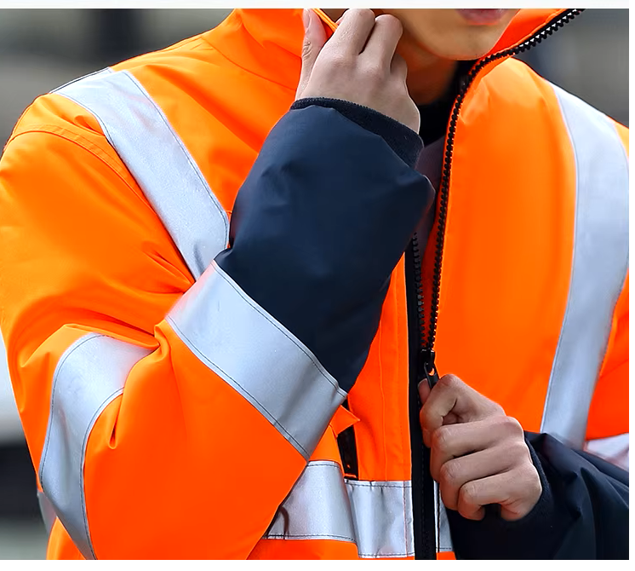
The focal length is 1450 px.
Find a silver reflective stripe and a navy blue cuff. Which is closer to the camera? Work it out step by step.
Silver reflective stripe: at (589, 268), depth ≈ 119.4 cm
Navy blue cuff: at (373, 124), depth ≈ 101.7 cm
Depths: 101.7 < 119.4
Closer to the camera: navy blue cuff
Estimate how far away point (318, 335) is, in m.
0.976
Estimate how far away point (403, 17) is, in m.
1.079
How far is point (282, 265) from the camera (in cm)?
97.0
